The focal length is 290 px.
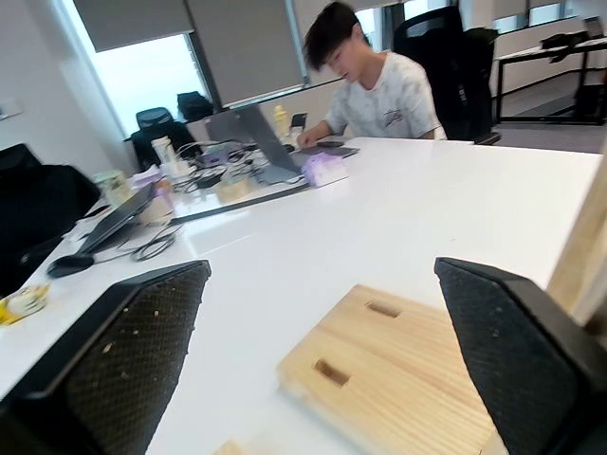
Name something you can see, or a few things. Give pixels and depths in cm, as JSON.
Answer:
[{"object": "seat board", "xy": [398, 353], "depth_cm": 24.7}]

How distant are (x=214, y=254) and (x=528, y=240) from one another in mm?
500

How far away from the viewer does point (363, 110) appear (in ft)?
3.692

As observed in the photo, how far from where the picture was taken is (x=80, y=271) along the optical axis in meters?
0.639

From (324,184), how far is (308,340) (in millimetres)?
533

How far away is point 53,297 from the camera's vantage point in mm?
558

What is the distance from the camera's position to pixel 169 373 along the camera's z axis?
72mm

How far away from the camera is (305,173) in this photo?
77.8 cm

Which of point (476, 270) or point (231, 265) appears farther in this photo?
point (231, 265)

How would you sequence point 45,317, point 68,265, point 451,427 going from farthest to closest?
point 68,265
point 45,317
point 451,427

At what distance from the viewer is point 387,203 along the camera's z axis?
562mm

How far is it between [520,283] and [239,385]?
281mm

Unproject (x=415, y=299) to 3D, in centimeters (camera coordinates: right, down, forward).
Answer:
(11.6, 5.9, 32.6)

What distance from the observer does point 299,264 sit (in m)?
0.449

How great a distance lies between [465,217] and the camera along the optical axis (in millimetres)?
449

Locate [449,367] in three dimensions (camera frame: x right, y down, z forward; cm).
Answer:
(10.6, 9.4, 22.5)

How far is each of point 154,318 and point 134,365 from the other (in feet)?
0.035

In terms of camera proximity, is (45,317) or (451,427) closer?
(451,427)
